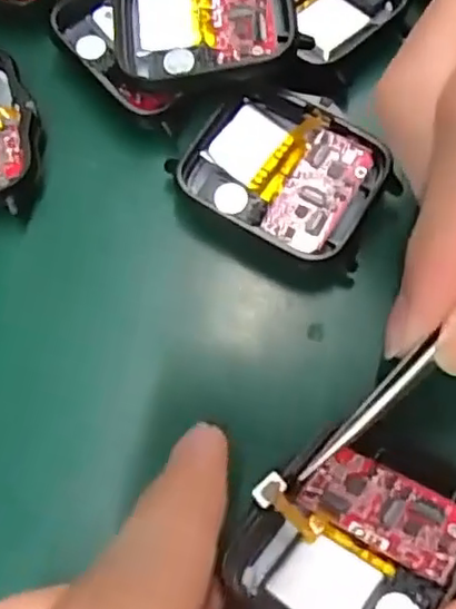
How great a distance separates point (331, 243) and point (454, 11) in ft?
0.178

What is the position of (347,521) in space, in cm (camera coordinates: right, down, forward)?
(2.2, 3.9, 13.5)

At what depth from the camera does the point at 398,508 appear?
0.134 meters

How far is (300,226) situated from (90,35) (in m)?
0.072

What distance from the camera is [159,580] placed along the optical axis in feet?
0.335

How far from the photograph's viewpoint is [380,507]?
5.34 inches

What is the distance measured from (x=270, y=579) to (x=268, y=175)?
8.5 centimetres

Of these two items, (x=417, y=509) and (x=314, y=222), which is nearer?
(x=417, y=509)

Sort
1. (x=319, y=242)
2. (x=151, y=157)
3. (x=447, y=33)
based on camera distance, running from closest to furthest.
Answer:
1. (x=447, y=33)
2. (x=319, y=242)
3. (x=151, y=157)

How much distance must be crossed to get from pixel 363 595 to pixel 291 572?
0.041 ft

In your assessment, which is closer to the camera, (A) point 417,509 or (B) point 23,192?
(A) point 417,509

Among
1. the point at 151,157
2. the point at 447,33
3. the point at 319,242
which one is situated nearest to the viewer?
the point at 447,33

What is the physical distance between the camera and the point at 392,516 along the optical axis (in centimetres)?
13.4

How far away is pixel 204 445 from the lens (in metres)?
0.134

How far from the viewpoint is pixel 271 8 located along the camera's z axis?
0.163 meters

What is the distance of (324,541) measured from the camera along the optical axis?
0.441 feet

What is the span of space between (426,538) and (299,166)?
82 mm

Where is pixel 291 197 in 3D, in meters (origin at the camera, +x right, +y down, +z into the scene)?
(0.015, -0.024, 0.161)

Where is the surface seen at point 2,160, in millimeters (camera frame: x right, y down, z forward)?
(-53, -34, 165)

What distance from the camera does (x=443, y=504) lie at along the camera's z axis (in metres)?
0.133

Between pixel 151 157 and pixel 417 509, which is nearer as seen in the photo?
pixel 417 509

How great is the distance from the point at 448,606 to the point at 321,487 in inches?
1.30

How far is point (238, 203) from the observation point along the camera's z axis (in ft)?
0.522
